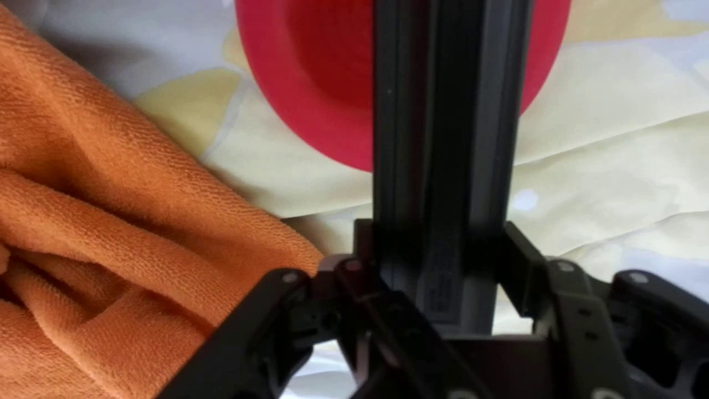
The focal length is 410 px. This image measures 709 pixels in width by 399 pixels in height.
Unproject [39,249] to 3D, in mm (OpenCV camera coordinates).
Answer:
(-165, 25, 211)

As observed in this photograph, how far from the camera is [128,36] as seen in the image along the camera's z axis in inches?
7.42

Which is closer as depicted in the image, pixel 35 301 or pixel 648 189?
pixel 35 301

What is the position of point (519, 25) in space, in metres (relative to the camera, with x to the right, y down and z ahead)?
(0.045, -0.049, 0.114)

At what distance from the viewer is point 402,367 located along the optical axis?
0.250 feet

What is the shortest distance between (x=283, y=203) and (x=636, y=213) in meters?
0.222

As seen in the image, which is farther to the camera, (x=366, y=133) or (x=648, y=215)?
(x=648, y=215)

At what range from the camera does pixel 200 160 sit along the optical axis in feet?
0.676

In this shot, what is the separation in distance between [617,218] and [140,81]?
288mm

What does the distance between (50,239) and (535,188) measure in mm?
265

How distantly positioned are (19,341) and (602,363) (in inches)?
10.15

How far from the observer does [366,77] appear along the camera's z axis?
0.197m

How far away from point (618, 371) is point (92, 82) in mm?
207

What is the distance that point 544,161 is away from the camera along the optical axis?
0.772 feet

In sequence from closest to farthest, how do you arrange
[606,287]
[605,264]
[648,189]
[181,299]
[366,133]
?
1. [606,287]
2. [366,133]
3. [181,299]
4. [648,189]
5. [605,264]

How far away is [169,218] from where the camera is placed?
223mm

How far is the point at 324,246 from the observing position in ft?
0.861

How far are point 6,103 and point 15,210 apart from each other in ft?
0.162

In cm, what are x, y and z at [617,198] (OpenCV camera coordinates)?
(16.2, -0.1, 25.3)

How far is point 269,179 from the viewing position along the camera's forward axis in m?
0.217

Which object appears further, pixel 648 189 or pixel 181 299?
pixel 648 189

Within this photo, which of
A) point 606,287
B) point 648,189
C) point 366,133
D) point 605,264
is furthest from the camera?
point 605,264

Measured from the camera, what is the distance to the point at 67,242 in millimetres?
199
